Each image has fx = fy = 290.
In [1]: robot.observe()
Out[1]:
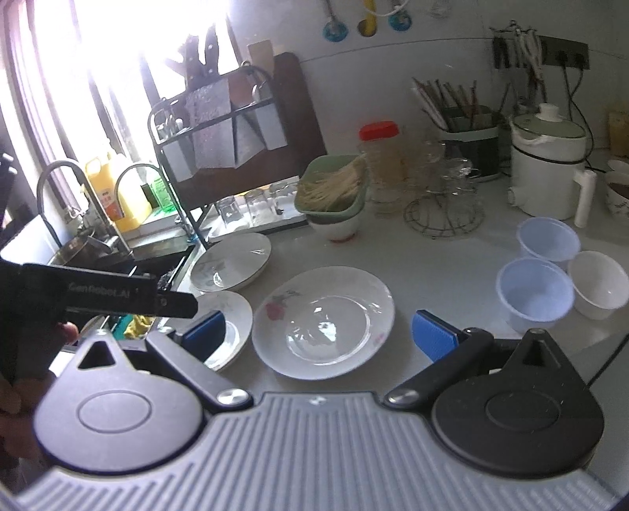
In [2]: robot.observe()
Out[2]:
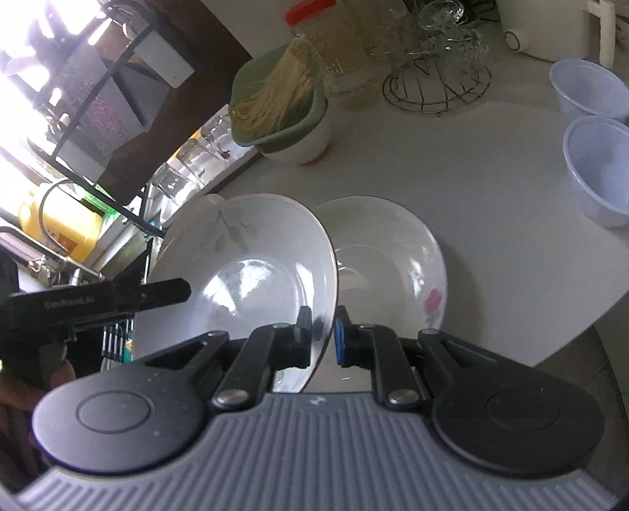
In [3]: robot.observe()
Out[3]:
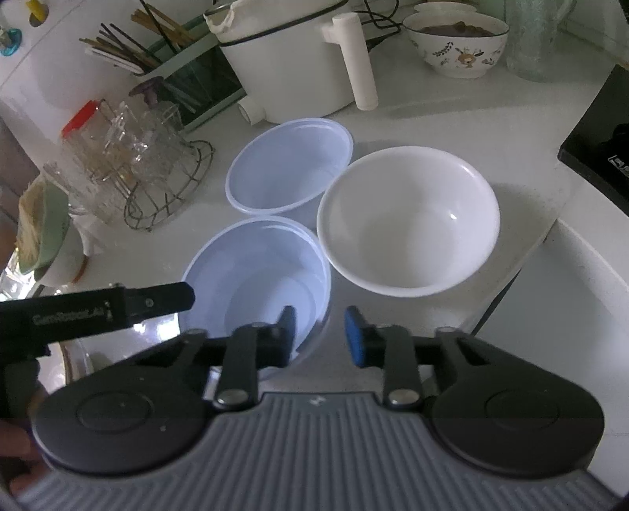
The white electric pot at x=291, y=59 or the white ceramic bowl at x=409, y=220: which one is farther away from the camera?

white electric pot

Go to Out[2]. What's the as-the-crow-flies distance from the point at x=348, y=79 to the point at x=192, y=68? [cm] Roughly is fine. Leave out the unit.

23

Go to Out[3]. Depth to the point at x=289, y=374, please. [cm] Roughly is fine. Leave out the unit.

19

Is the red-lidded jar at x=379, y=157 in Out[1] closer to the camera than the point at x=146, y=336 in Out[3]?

no

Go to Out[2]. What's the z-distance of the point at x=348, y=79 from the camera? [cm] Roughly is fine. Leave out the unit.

40

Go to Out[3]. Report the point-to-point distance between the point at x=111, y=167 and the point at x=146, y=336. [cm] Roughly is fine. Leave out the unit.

26

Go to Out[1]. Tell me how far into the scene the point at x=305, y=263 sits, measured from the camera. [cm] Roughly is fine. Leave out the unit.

56

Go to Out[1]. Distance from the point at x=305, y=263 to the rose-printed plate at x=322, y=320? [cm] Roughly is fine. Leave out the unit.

16

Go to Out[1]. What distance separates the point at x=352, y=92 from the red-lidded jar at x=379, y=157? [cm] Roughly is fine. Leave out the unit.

19

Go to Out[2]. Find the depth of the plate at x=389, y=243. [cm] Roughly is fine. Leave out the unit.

27

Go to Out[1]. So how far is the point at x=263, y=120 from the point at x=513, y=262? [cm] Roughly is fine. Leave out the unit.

51

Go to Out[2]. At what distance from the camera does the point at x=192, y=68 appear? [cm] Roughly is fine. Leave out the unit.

34

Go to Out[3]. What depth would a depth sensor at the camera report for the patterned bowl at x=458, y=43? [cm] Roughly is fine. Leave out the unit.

26

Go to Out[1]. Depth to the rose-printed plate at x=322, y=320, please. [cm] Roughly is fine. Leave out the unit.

42

